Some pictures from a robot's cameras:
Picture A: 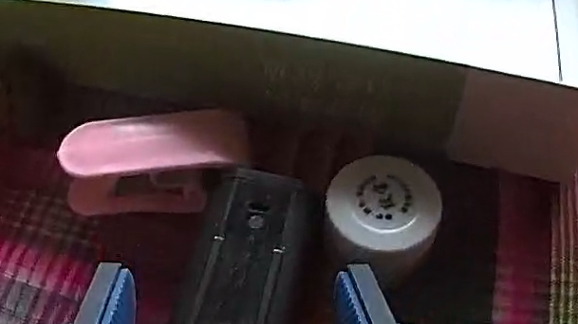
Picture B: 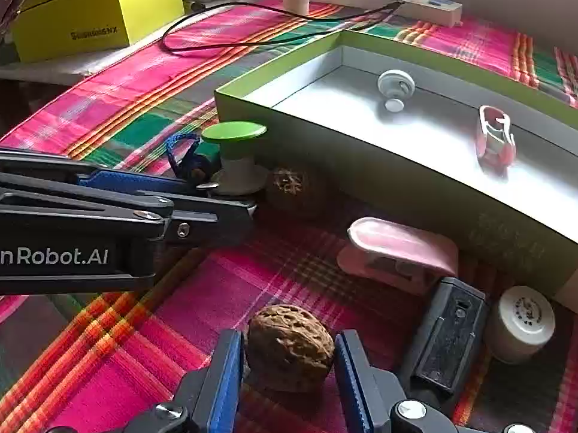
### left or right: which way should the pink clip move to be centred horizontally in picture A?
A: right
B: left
A

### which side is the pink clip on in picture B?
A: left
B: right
B

